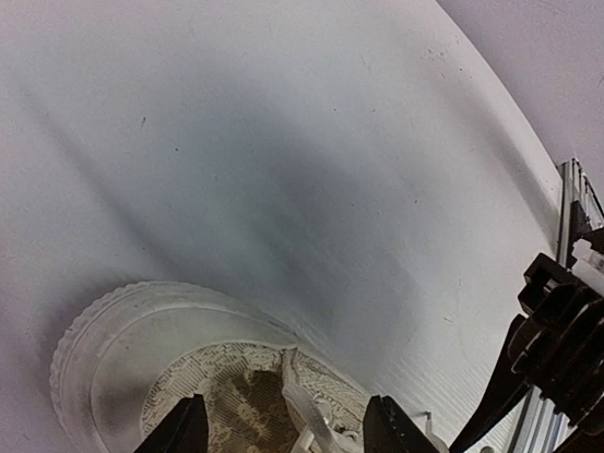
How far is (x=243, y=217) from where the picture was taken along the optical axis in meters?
0.193

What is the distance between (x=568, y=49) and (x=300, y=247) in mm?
520

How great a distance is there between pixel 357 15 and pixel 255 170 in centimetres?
22.5

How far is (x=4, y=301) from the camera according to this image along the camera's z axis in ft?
0.394

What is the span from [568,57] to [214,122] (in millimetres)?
531

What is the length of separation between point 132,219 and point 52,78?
0.093 meters

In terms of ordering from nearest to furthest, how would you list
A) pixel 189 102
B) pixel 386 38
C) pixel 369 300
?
pixel 189 102
pixel 369 300
pixel 386 38

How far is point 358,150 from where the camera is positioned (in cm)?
25.6

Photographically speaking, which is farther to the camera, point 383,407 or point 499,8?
point 499,8

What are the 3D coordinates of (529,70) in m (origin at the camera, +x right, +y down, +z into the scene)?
(0.350, -0.238, 0.464)

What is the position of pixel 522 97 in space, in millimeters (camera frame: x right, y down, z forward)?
(351, -203, 496)

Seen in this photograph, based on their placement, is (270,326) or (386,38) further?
(386,38)

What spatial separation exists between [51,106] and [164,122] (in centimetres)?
6.3

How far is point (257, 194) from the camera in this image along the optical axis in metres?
0.202

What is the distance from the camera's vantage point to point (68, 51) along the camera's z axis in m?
0.165

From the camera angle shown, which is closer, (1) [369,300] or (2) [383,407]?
(2) [383,407]

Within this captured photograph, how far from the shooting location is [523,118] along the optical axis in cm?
48.3

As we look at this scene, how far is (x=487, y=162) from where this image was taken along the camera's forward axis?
36.2 cm

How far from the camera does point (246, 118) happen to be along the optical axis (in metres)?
0.214

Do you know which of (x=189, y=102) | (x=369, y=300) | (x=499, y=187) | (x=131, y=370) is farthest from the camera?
(x=499, y=187)

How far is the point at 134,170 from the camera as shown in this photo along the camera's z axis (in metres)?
0.169

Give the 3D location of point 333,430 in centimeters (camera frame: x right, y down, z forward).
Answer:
(1.2, 7.7, 12.6)

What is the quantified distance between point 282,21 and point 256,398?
0.260 m
